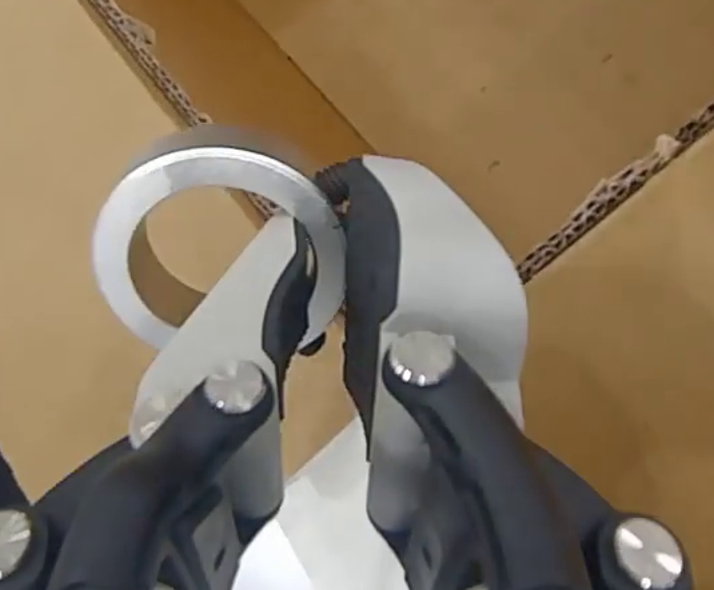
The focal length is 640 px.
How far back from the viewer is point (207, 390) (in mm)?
85

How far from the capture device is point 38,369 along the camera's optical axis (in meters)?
0.212

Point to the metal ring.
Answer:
[115,250]

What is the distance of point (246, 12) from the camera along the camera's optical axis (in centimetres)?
34.8

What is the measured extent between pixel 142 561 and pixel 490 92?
0.278m

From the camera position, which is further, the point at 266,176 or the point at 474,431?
the point at 266,176

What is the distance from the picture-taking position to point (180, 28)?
0.250 metres

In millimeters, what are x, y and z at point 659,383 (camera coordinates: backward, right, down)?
(-142, 66, 20)

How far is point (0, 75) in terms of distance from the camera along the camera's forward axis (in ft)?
0.709

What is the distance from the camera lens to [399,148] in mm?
324

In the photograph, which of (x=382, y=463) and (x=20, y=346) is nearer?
(x=382, y=463)

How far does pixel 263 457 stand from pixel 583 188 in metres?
0.244

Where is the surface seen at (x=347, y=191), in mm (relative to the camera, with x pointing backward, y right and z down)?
(-121, -3, -20)

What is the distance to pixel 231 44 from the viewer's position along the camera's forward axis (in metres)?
0.284

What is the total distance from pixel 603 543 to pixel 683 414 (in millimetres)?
79

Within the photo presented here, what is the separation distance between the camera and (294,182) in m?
0.118

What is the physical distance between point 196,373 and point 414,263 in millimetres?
37

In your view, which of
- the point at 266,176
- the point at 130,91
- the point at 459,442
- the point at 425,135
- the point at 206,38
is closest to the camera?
the point at 459,442
